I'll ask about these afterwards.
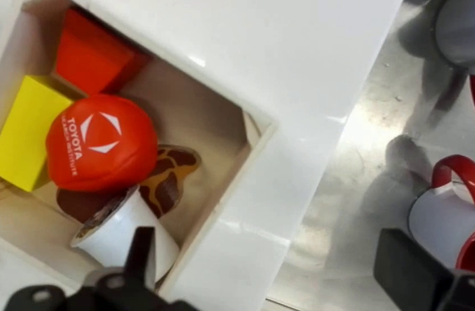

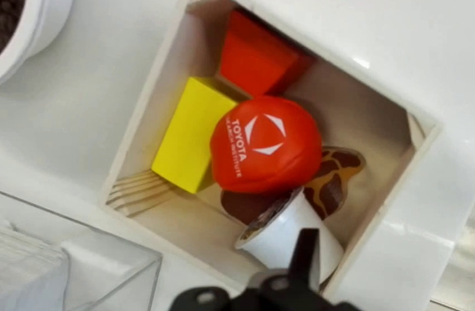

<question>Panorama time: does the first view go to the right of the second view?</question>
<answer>yes</answer>
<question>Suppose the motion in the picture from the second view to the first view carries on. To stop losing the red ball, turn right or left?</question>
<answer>left</answer>
